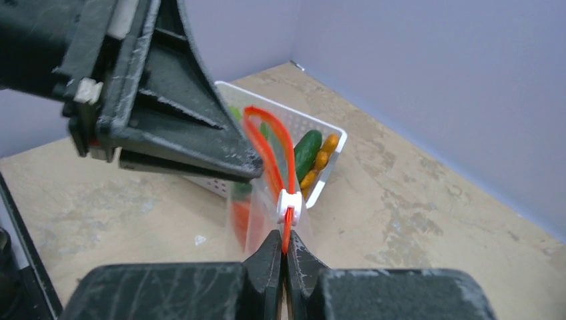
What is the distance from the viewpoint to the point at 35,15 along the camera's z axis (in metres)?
0.123

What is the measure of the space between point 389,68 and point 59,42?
67.9cm

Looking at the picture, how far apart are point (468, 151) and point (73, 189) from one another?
77.2cm

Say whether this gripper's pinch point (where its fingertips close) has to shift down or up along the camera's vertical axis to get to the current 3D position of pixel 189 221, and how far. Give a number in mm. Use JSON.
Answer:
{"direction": "down", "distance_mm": 57}

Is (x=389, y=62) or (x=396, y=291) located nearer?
(x=396, y=291)

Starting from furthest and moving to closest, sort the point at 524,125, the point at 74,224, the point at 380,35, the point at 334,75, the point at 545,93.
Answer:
the point at 334,75
the point at 380,35
the point at 524,125
the point at 545,93
the point at 74,224

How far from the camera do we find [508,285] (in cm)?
47.6

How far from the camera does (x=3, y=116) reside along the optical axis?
0.485 m

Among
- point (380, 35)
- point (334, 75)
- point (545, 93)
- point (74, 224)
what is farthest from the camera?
point (334, 75)

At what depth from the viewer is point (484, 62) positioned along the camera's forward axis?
54.4 centimetres

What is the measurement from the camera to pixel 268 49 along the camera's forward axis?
81.8 centimetres

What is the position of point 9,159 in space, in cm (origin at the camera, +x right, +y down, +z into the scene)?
(-48.1, -0.8, 49.5)

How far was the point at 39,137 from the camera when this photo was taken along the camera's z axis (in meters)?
0.539

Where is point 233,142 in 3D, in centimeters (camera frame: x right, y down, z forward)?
(-3.2, -1.2, 16.8)

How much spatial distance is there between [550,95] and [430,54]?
22.1cm

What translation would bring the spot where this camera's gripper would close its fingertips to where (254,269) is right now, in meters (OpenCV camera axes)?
(-0.008, -0.004, -0.059)

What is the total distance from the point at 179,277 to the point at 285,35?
0.882 metres

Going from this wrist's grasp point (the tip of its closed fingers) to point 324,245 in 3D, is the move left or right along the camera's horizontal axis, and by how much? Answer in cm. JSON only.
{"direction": "right", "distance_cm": 6.2}

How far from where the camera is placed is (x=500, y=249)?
524 mm

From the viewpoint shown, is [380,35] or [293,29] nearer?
[380,35]

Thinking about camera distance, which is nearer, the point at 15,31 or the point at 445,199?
the point at 15,31

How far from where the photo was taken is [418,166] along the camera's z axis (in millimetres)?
645

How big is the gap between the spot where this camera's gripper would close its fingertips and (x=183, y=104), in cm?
8.8

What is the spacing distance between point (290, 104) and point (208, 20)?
26.4 centimetres

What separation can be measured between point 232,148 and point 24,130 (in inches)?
22.41

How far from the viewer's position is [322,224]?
0.502 meters

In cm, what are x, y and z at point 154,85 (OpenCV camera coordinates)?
(-7.0, -4.1, 15.0)
